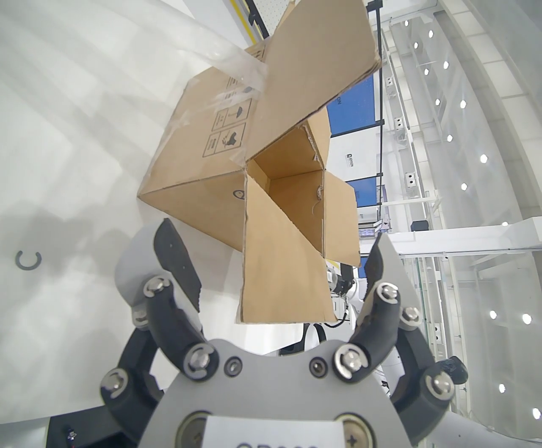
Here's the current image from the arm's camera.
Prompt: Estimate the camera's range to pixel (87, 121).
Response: It's 20.3 centimetres away.

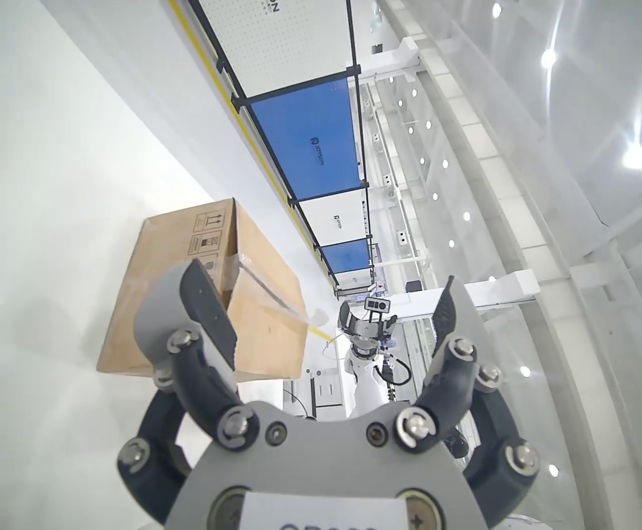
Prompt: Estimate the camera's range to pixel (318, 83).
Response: It's 207.6 centimetres away.

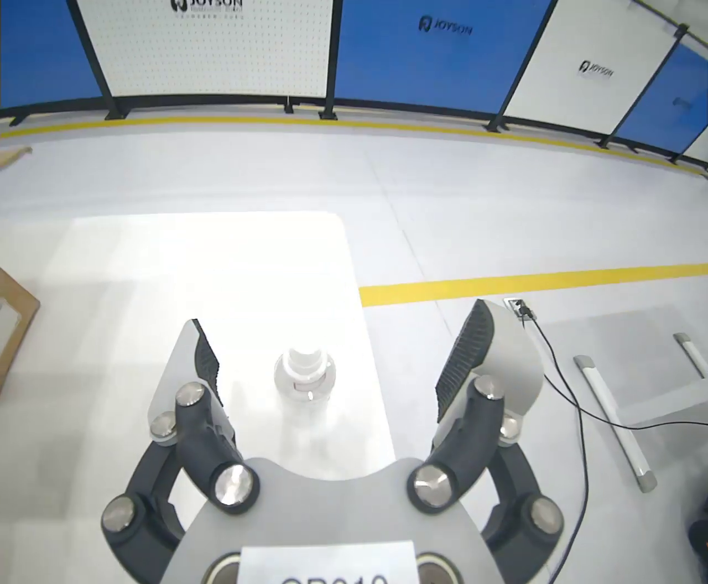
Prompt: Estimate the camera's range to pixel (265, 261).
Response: It's 32.9 centimetres away.

